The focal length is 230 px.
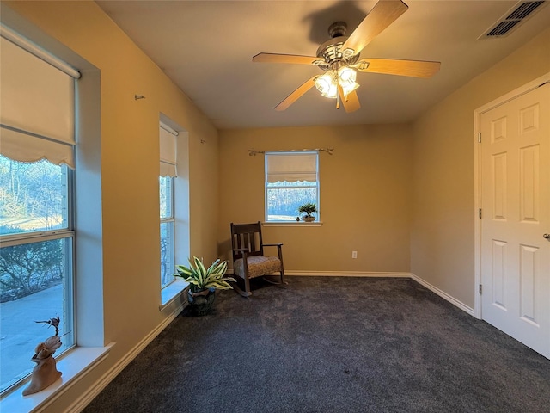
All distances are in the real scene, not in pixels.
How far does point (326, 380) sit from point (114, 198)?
186 cm

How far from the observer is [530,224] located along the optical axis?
1844 millimetres

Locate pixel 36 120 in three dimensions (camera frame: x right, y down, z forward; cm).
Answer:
(-126, -46, 122)

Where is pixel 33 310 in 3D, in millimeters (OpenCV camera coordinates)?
(-1347, 579, 1295)

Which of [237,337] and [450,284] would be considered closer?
[237,337]

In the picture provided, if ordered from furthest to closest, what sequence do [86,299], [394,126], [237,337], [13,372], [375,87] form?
1. [394,126]
2. [375,87]
3. [237,337]
4. [86,299]
5. [13,372]

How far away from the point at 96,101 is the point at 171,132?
1120 mm

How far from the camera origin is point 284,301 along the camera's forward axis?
275 centimetres

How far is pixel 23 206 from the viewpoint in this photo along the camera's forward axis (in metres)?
1.23

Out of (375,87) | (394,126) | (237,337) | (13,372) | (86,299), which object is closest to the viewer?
(13,372)

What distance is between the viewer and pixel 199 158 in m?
3.04

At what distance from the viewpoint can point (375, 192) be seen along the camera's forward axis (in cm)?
367

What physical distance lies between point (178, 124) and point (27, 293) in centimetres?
186

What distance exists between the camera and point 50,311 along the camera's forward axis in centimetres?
138

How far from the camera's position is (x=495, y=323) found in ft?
7.04

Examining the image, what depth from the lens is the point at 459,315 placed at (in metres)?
2.38

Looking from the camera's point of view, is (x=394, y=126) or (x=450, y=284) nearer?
(x=450, y=284)

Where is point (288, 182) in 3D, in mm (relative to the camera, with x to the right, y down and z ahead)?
(220, -391, 3834)

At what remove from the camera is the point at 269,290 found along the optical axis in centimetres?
309

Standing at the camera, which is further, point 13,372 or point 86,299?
point 86,299

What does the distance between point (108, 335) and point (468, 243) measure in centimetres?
331

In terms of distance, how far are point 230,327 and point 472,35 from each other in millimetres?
3104

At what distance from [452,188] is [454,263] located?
87 cm
